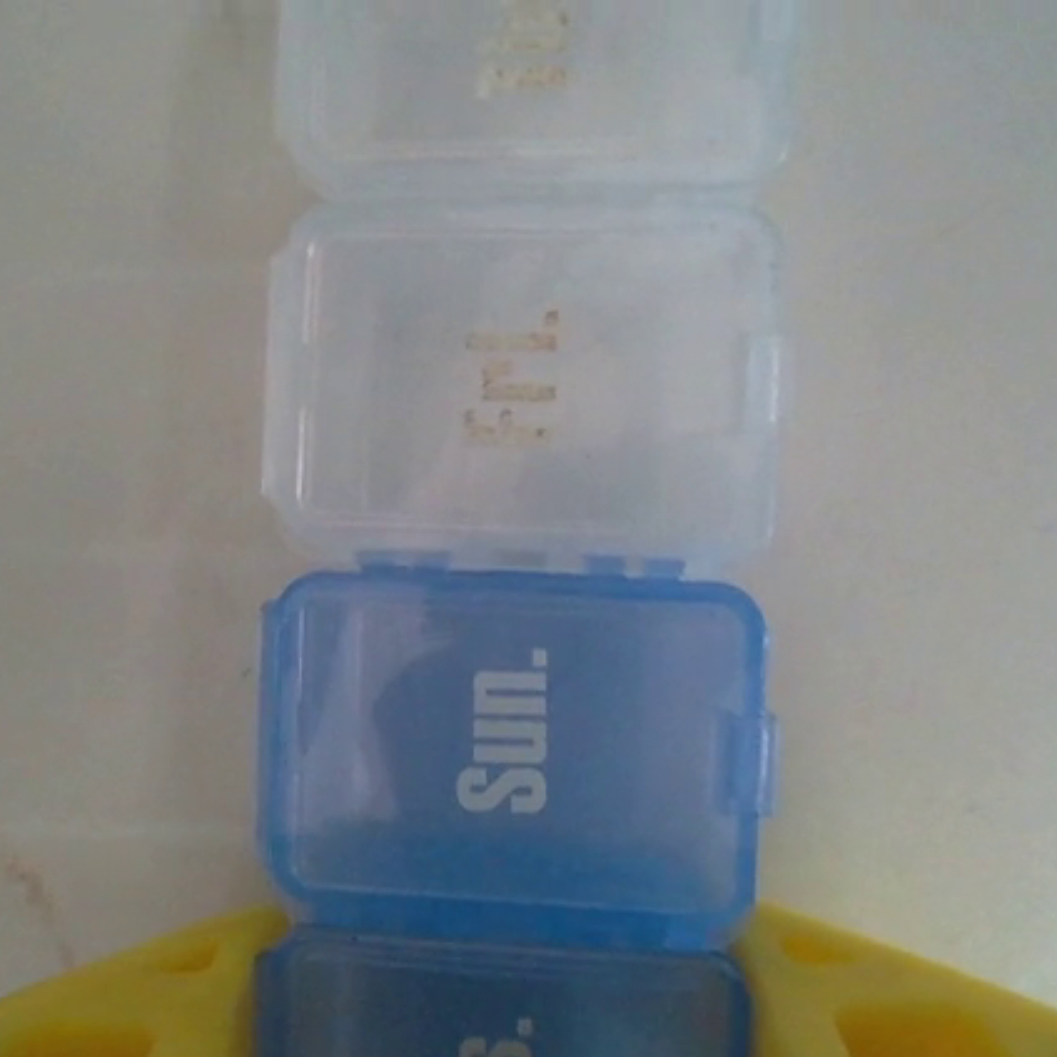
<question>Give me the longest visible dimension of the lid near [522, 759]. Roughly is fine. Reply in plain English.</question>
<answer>Approximately 4 cm.</answer>
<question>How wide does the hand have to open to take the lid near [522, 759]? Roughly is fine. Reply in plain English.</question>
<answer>About 3 cm, judging by the image.</answer>
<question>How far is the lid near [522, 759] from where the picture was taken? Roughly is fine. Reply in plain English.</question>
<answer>The camera is 8 cm from the lid near [522, 759].</answer>
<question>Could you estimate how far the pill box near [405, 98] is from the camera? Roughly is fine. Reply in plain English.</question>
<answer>It's 8 cm away.</answer>
